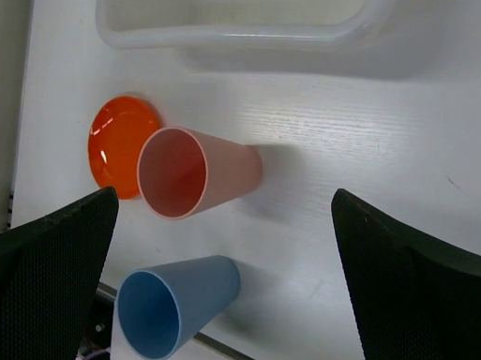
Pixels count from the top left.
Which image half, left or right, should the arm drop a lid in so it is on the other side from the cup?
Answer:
Right
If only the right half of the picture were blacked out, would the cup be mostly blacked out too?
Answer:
No
